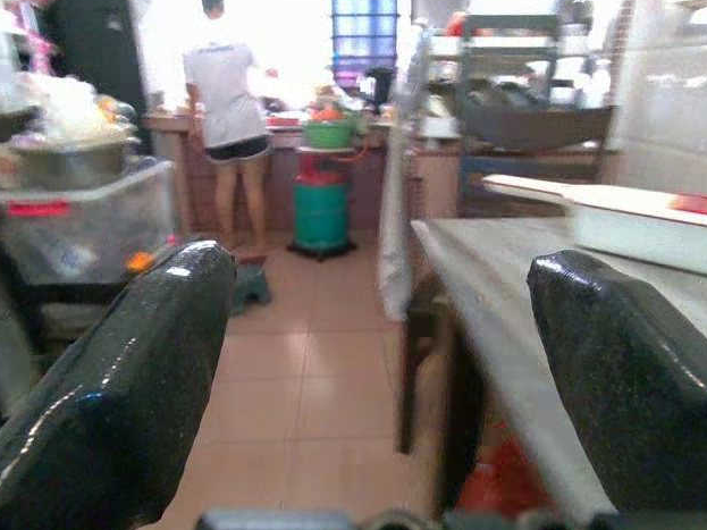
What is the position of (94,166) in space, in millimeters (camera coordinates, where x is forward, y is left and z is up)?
(1098, 619, 236)

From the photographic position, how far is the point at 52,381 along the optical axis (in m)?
0.06

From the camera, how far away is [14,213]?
106.0cm

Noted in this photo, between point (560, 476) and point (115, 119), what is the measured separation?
1.22 metres

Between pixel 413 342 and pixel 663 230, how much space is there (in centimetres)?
61.2

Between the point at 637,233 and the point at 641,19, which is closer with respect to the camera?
the point at 637,233

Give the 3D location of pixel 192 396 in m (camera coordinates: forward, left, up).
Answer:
(0.076, 0.026, -0.021)

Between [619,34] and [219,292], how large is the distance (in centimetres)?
152.9

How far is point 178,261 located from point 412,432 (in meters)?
1.17

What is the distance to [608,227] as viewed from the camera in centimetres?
50.6

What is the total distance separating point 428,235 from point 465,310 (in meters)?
0.20

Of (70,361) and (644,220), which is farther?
(644,220)

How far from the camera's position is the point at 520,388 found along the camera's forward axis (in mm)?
290

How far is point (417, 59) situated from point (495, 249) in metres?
0.89

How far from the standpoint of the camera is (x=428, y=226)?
0.61m

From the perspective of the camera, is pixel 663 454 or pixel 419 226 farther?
pixel 419 226

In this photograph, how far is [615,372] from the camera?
71 mm

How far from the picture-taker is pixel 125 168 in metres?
1.17

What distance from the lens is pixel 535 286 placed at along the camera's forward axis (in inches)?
3.97

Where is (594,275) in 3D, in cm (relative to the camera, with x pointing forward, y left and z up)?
(8.3, -4.3, -0.2)

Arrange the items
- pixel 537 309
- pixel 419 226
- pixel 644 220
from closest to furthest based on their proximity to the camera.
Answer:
pixel 537 309
pixel 644 220
pixel 419 226

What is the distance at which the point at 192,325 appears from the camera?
7.6cm

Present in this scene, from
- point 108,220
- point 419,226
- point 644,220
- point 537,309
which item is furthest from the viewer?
point 108,220
